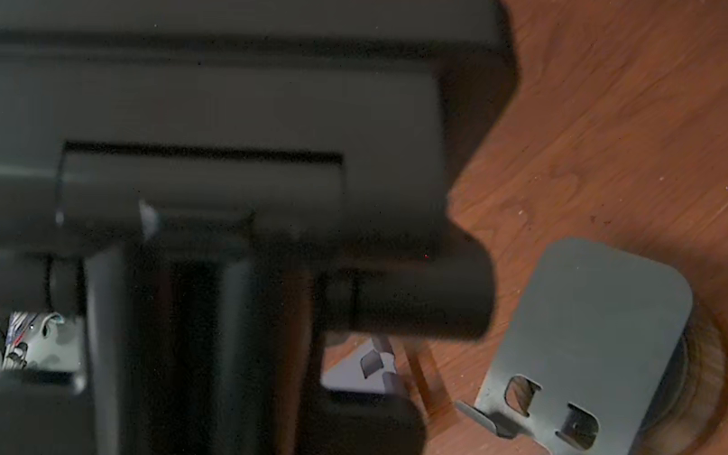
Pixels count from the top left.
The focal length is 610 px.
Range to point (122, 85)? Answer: The camera is 59 millimeters from point (122, 85).
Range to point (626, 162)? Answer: The camera is 372 millimeters from point (626, 162).
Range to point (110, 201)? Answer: The camera is 57 millimeters from point (110, 201).
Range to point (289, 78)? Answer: The camera is 64 millimeters from point (289, 78).
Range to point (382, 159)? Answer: The camera is 63 millimeters from point (382, 159).
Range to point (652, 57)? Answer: The camera is 383 millimeters from point (652, 57).
